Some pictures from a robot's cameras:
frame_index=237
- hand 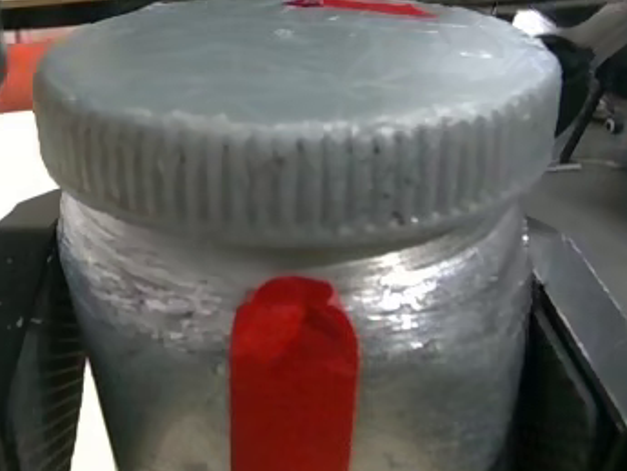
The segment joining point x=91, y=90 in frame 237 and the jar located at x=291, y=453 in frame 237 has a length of 3.5 cm.
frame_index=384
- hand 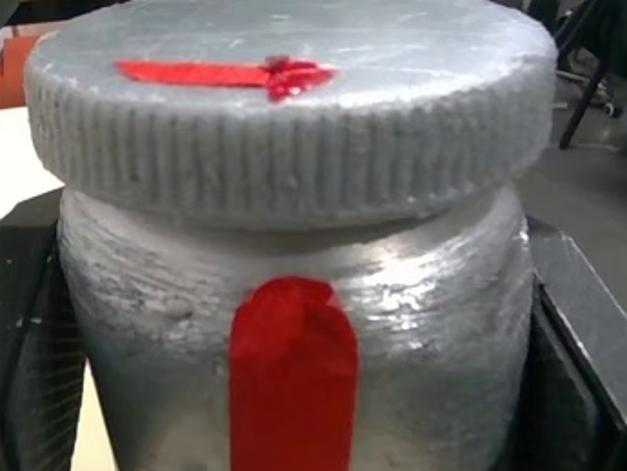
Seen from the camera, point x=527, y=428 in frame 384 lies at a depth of 7.5 cm.
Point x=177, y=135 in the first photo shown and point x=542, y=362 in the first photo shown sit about 4.1 cm from each other.
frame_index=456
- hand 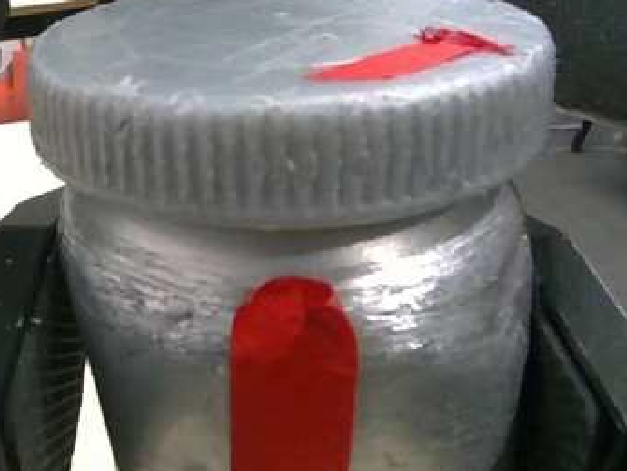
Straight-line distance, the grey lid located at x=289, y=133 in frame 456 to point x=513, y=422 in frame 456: 3.8 cm.
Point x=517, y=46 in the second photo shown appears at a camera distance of 6.5 cm.
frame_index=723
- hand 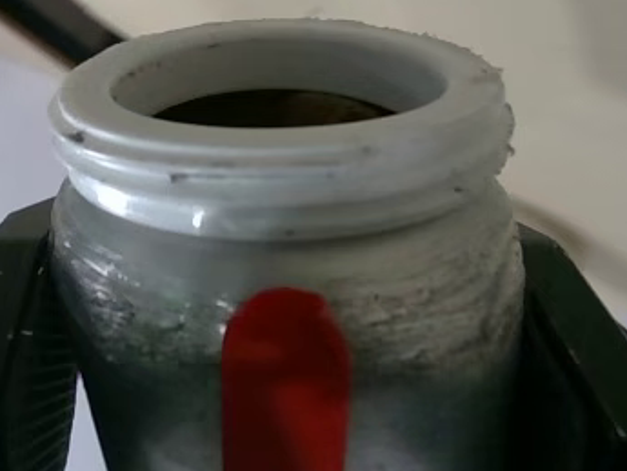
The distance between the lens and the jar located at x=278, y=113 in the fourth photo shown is 7.8 cm.
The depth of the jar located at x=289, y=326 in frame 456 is 5.9 cm.
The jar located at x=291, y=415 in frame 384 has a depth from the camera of 6.2 cm.
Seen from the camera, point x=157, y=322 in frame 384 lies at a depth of 6.2 cm.
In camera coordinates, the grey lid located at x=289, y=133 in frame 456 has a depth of 5.3 cm.
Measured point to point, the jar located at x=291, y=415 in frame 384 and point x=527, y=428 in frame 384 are 2.6 cm apart.
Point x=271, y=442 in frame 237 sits 6.3 cm from the camera.
